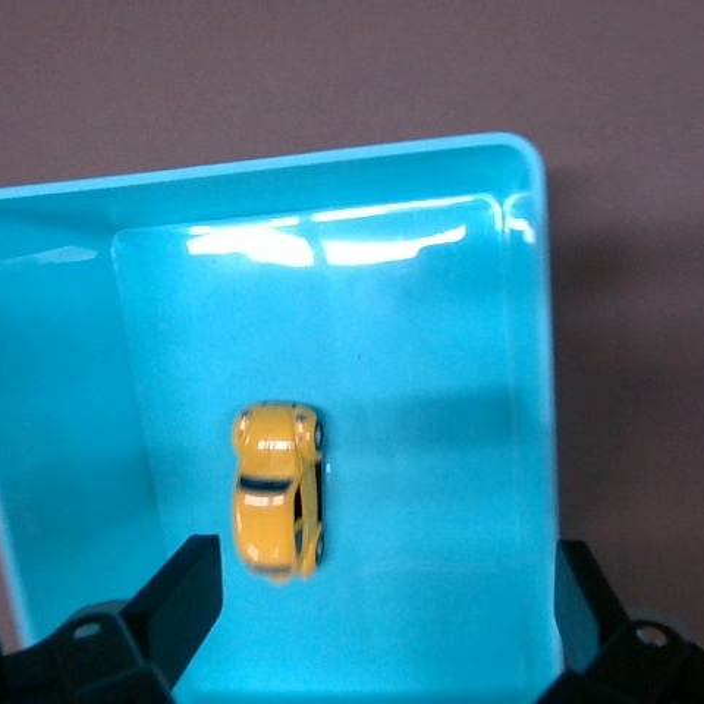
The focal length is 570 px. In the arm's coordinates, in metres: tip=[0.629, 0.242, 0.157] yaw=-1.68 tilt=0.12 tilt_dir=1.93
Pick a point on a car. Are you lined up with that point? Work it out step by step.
Car: pixel (279, 490)
Where the gripper would land: (437, 427)
Offset right in the image ~ -0.083 m
Offset up in the image ~ -0.027 m
Image right, in the arm's axes = (cos(yaw), sin(yaw)) = (cos(-1.68), sin(-1.68)) = (-0.109, -0.994)
Image up, in the arm's axes = (-sin(yaw), cos(yaw)) = (0.994, -0.109)
Move = offset right * image right + offset up * image up = -0.083 * (-0.109, -0.994) + (-0.027) * (0.994, -0.109) = (-0.018, 0.085) m
New position = tip + move = (0.629, 0.242) + (-0.018, 0.085) = (0.611, 0.327) m
Distance to move = sqrt((-0.018)**2 + 0.085**2) = 0.087 m
Lined up (within 0.02 m)? 0.087 >= 0.02, so no
